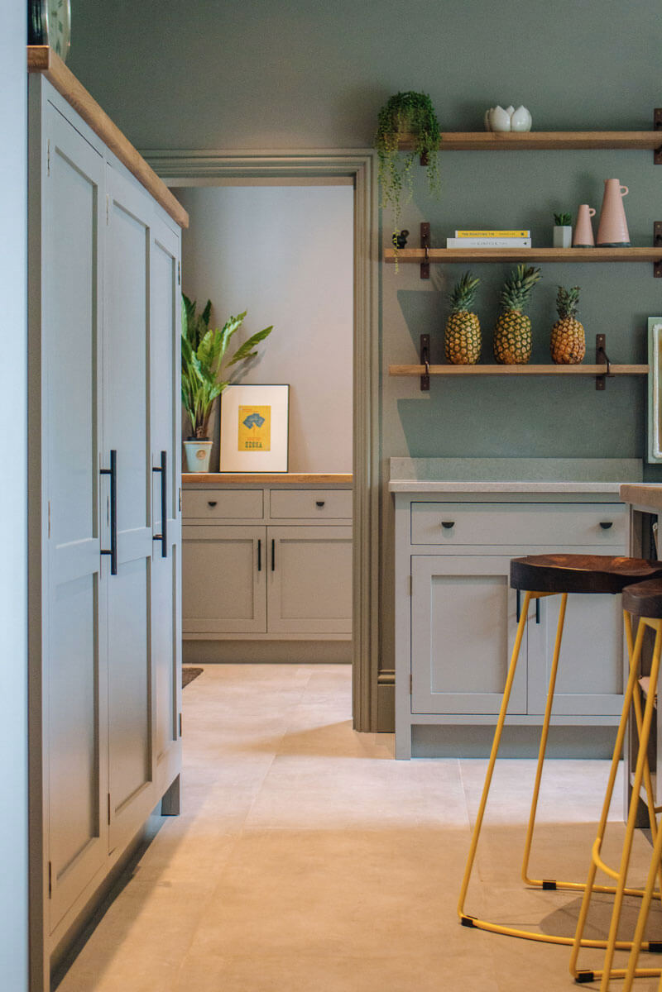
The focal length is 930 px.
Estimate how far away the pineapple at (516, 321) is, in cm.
362.7
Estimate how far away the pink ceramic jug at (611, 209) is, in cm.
360.4
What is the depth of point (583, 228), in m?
3.62
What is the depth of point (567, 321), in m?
3.62
